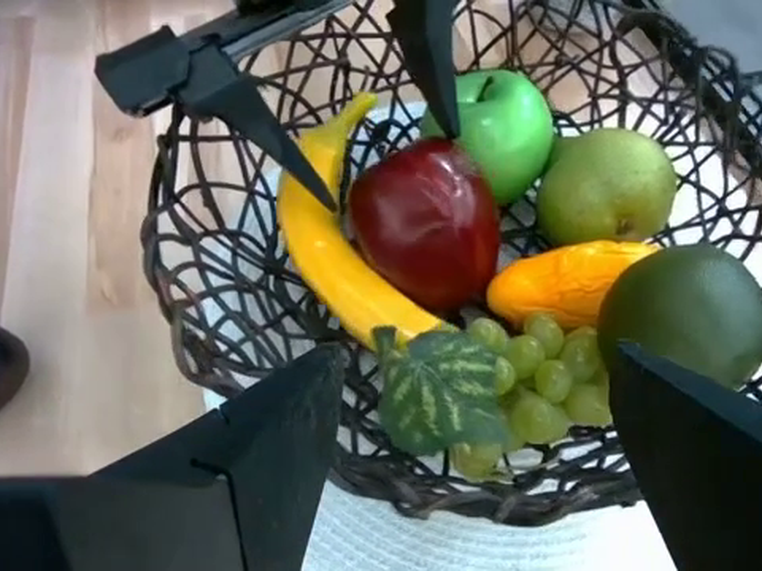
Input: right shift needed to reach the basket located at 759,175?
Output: Yep
